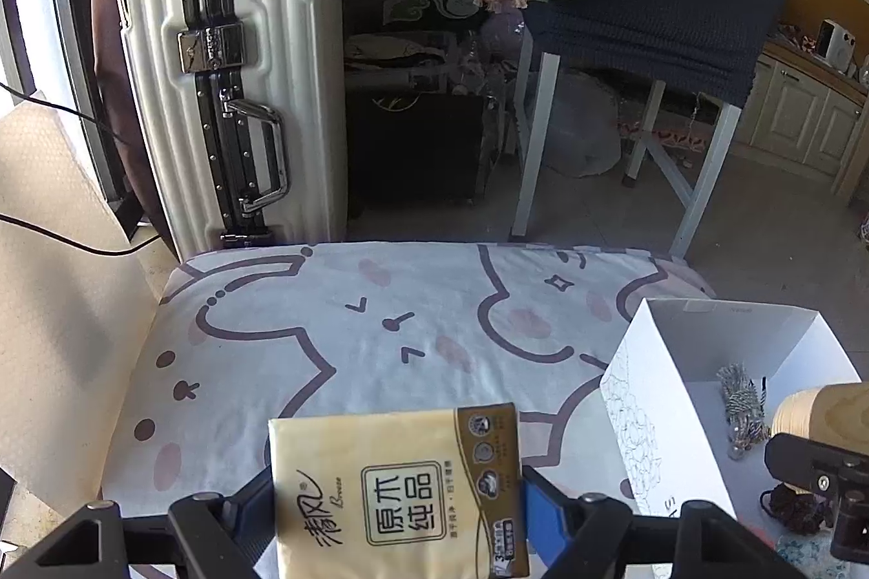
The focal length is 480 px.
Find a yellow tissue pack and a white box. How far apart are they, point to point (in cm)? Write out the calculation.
Yellow tissue pack: at (393, 501), depth ≈ 12.5 cm
White box: at (661, 390), depth ≈ 32.9 cm
Difference across the image ≈ 20.1 cm
Depth difference = 32.9 − 12.5 = 20.4 cm
Total distance = √(difference across the image² + depth difference²) = √(20.1² + 20.4²) = 28.6 cm
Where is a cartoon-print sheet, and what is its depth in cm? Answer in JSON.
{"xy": [285, 331], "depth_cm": 48.5}
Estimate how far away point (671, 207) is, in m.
1.029
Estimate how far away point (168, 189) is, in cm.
52.2
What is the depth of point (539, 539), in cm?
11.9
